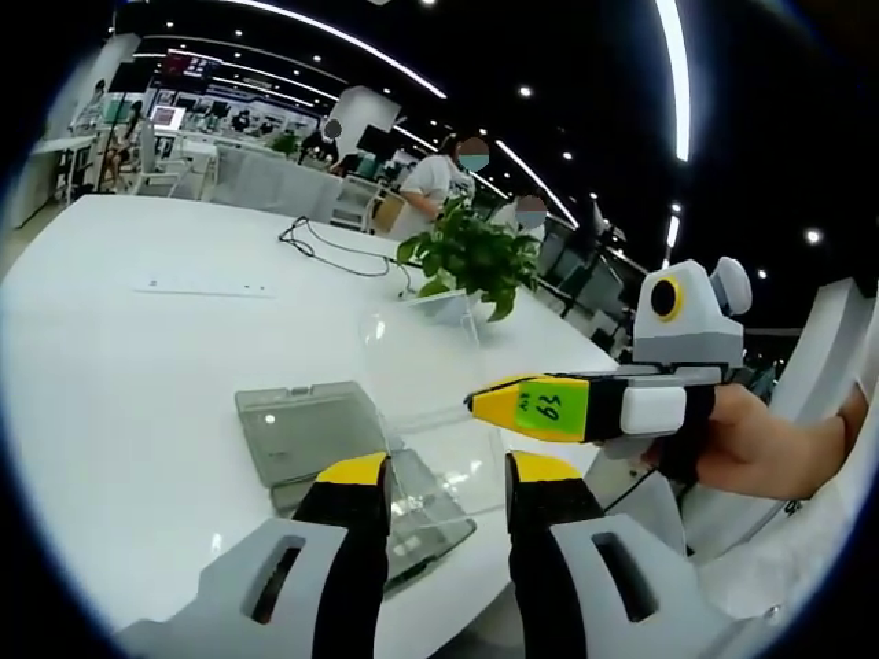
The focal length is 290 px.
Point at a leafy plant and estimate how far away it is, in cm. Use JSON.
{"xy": [471, 254], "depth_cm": 64.8}
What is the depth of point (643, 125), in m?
2.084
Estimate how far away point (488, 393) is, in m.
0.118
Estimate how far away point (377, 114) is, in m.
4.278
